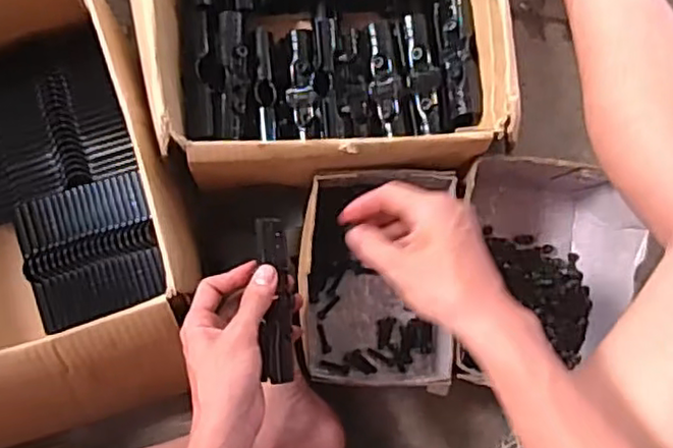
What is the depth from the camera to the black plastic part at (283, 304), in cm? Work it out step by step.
Edge pixels: (274, 217), (279, 385)
Actual size parallel to the image plane ≈ 13.4 cm
Size in pixels = sqrt((279 - 274)^2 + (385 - 217)^2) = 168 px
Focal length ≈ 670 px
Distance = focal length * actual size / size in pixels = 670 * 13.4 / 168 = 53.4 cm
